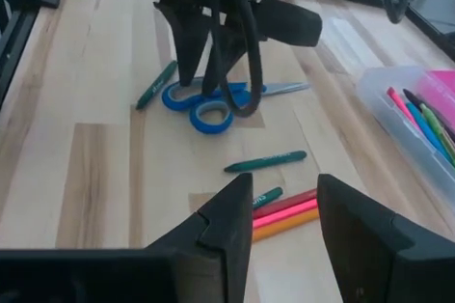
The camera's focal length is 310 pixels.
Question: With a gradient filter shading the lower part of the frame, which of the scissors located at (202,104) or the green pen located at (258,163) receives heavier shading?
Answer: the green pen

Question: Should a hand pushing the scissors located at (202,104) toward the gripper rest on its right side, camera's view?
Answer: no

